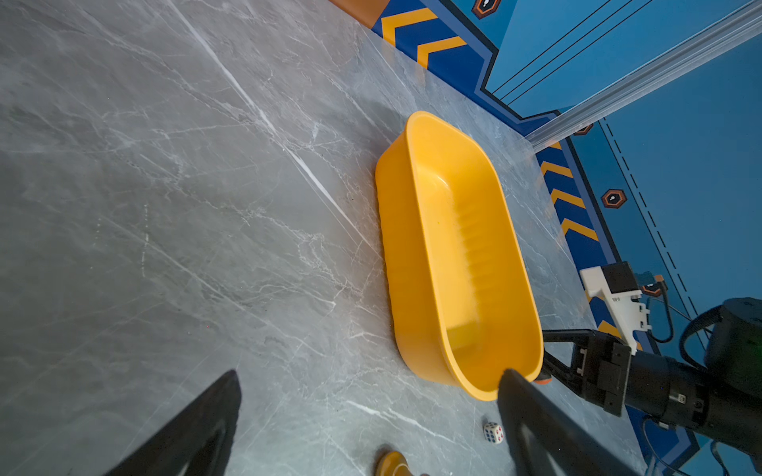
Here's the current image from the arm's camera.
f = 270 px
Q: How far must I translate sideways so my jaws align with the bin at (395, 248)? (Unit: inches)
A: right 0.9 inches
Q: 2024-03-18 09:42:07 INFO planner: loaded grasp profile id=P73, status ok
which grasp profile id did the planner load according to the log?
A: the log says it loaded grasp profile P73.
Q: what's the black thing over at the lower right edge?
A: another robot arm with a gripper
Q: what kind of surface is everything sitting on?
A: it's a grey surface with white marble-like veins.
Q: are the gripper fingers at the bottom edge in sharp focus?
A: no, the dark fingers at the bottom look blurry.
